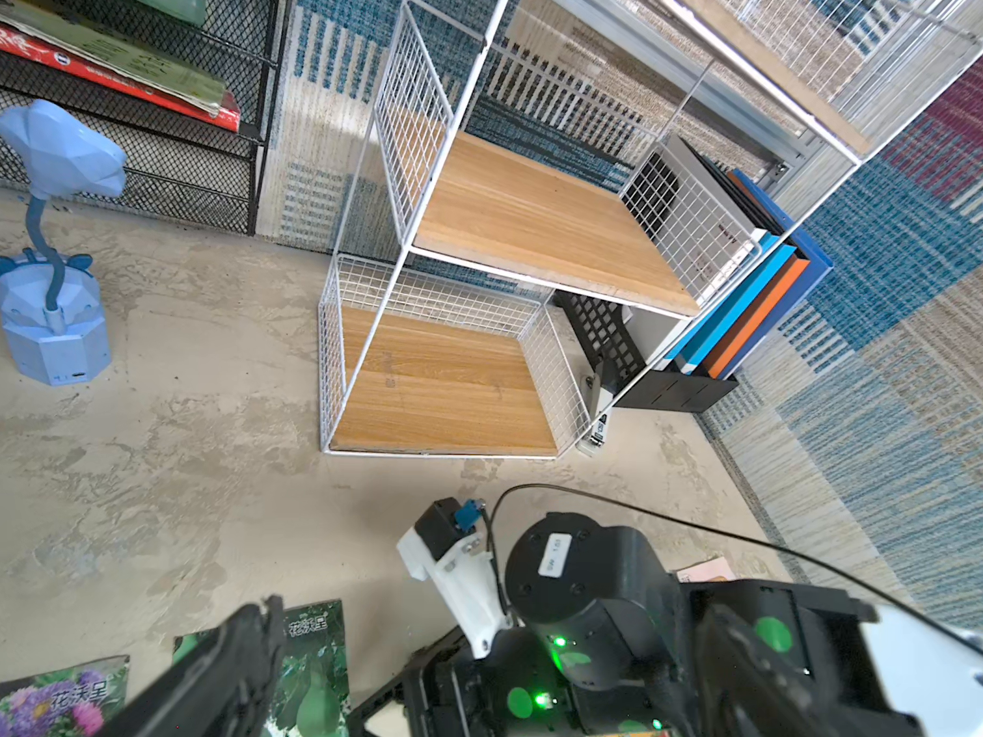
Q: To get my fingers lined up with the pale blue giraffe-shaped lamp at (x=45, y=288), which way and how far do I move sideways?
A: 32 cm to the left
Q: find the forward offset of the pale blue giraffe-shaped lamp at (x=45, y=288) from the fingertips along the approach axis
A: 25 cm
